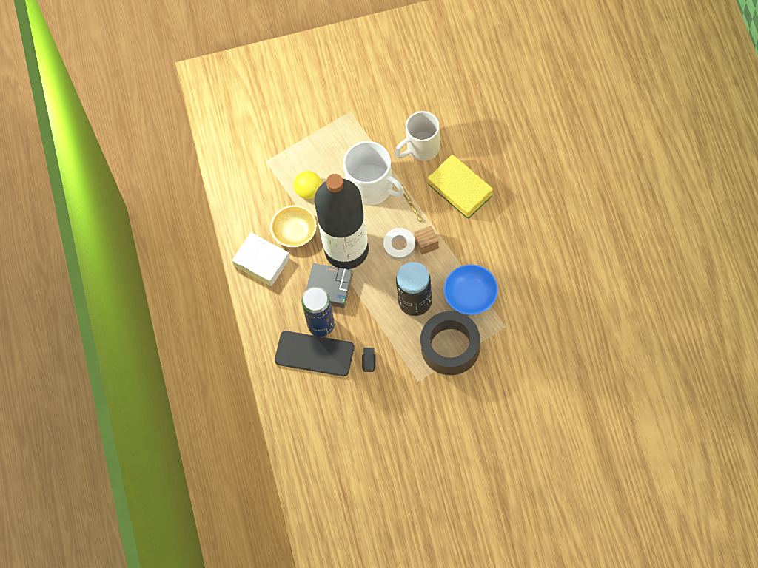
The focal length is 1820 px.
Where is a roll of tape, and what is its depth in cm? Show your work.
Location: (399, 253)
Endpoints: (383, 244), (414, 244)
Apparent size = 414 - 383 = 31 px
Physical size ~ 6.1 cm
Distance from the camera = focal length * physical size / apparent size = 1820 * 6.1 / 31 = 358.1 cm
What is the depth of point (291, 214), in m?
3.601
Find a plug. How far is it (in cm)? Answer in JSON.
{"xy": [369, 359], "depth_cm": 347.1}
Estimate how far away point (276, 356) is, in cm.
349.3
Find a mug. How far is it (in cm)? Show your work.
Location: (420, 137)
Endpoints: (416, 158), (421, 111)
Apparent size = sqrt((421 - 416)**2 + (158 - 111)**2) = 47 px
Physical size ~ 9.5 cm
Distance from the camera = focal length * physical size / apparent size = 1820 * 9.5 / 47 = 367.9 cm
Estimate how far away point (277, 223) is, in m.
3.594
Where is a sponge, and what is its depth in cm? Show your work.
Location: (460, 186)
Endpoints: (438, 167), (482, 205)
Apparent size = sqrt((482 - 438)**2 + (205 - 167)**2) = 58 px
Physical size ~ 11.8 cm
Distance from the camera = focal length * physical size / apparent size = 1820 * 11.8 / 58 = 370.3 cm
